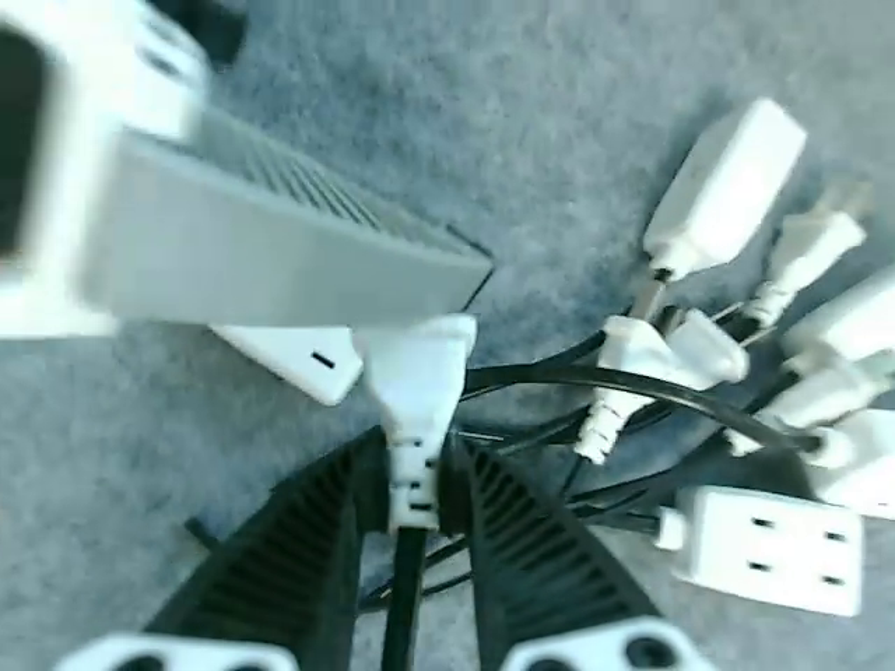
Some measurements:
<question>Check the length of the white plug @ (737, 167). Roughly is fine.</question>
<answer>approx. 60 mm</answer>
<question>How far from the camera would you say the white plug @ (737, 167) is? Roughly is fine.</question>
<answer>approx. 181 mm</answer>
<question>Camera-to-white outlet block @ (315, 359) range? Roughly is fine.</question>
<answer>approx. 168 mm</answer>
